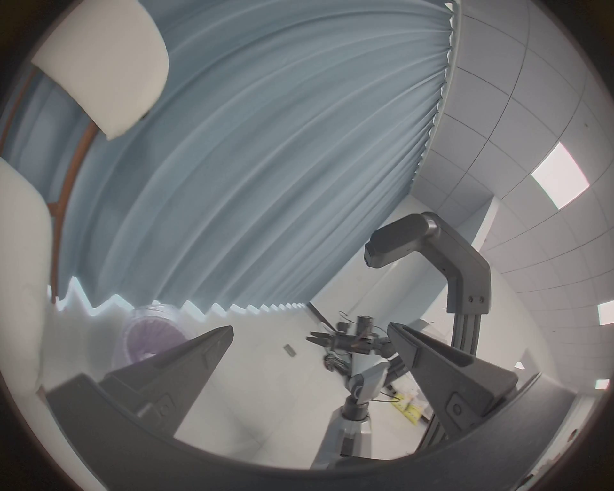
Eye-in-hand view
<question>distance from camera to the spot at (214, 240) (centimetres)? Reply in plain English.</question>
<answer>Somewhere near 59.9 cm.</answer>
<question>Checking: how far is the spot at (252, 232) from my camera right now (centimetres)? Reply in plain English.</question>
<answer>Looks like 77.5 cm.</answer>
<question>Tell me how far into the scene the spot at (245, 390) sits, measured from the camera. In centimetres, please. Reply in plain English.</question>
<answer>It's roughly 62.6 cm from the lens.</answer>
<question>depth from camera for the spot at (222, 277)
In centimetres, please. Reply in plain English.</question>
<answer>78.5 cm, roughly.</answer>
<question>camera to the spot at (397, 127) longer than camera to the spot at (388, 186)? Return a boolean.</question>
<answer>false</answer>
